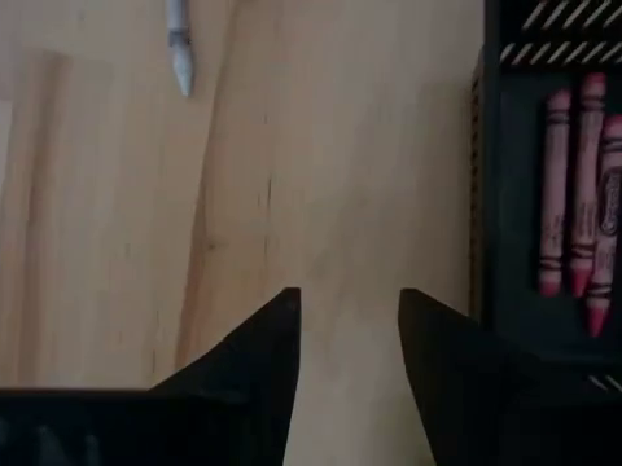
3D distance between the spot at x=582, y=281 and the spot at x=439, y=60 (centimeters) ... 11.2
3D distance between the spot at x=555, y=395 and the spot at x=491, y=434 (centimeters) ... 1.2
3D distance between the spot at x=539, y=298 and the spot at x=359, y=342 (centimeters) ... 8.1
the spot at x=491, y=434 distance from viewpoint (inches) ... 2.5
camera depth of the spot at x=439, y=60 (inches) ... 7.1
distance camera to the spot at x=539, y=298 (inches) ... 7.2
